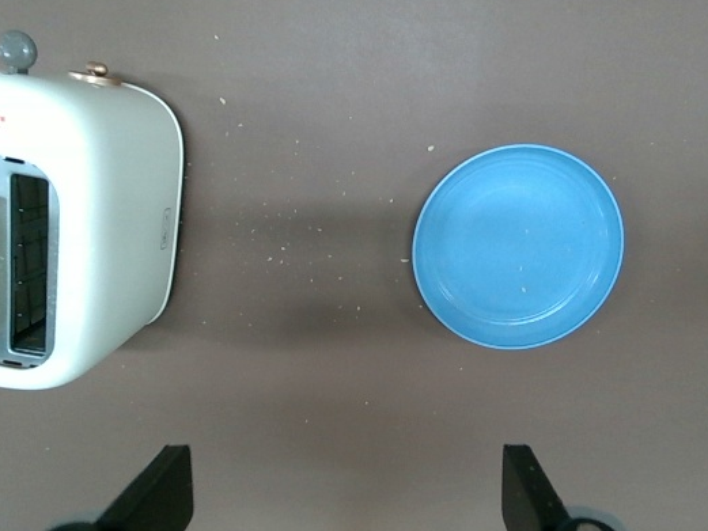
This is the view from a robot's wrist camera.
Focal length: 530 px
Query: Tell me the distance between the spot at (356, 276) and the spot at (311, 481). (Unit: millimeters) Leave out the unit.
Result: 246
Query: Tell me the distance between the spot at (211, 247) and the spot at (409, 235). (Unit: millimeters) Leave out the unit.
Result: 195
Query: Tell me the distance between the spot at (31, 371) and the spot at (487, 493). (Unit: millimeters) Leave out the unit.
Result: 466
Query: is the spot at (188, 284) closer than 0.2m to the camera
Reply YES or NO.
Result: NO
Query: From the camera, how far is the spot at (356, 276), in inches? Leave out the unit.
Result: 20.7
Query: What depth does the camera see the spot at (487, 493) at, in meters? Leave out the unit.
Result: 0.587
